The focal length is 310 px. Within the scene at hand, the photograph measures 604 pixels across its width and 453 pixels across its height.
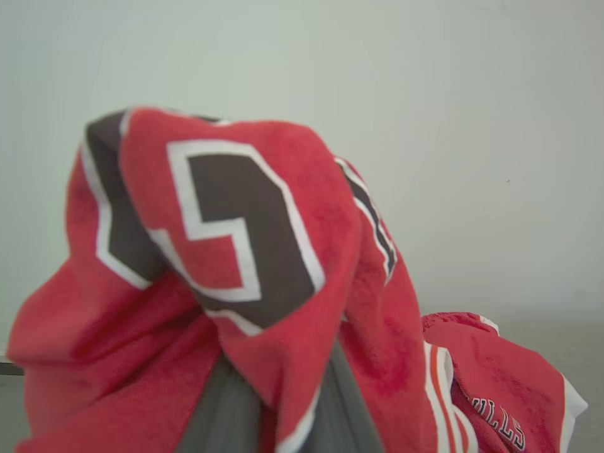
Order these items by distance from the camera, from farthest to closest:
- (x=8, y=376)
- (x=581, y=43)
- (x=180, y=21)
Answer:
(x=8, y=376)
(x=581, y=43)
(x=180, y=21)

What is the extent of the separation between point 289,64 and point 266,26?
0.214ft

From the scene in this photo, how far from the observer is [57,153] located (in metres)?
0.524

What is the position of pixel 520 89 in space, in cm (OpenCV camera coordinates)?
(38.9, -24.5, 57.6)

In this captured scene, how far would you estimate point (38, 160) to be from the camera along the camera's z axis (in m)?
0.523

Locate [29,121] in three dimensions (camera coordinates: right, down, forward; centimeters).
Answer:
(-46.3, -18.0, 50.4)

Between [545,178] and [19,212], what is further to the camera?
[545,178]

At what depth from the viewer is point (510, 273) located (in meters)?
0.702

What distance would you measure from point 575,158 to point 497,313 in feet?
1.201

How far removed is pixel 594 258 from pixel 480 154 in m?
0.411

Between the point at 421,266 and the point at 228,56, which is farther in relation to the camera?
the point at 421,266

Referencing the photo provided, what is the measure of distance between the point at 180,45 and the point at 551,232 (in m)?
0.810

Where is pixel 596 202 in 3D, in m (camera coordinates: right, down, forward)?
(0.626, -0.052, 0.666)

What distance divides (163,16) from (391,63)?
37.2cm

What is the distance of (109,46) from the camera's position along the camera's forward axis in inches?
19.20

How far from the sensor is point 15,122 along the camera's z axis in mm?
501

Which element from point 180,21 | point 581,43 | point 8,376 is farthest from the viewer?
point 8,376

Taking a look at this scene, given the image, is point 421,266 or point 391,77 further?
point 421,266

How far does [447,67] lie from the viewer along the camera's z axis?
55.2cm

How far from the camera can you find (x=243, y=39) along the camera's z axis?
50.8 cm

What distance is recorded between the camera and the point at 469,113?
1.908 feet

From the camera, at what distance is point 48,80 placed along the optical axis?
49.0 centimetres

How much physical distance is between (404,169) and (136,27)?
1.673ft
